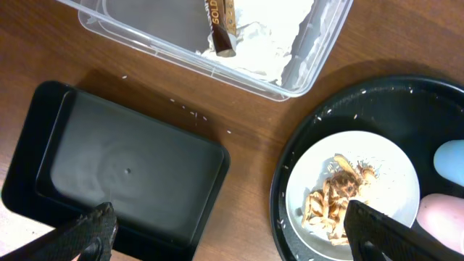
Q: Are my finger tips less than 10 cm off from the wrapper located at (x=221, y=25)?
A: No
Q: Does reaching the black rectangular tray located at (x=123, y=171) mean moving the hand left or right?
A: left
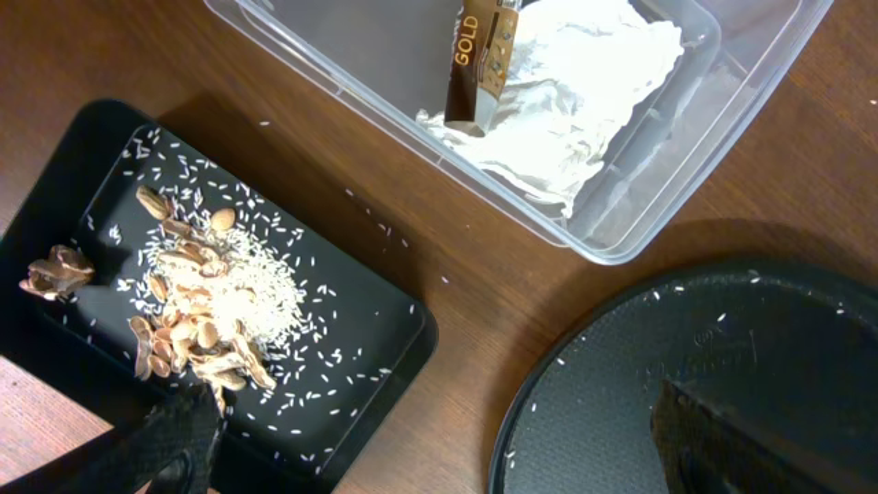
Q: Are my finger tips less than 10 cm off from the small black tray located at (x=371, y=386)?
A: No
Q: Does reaching the gold-brown wrapper mean moving the hand left or right?
A: right
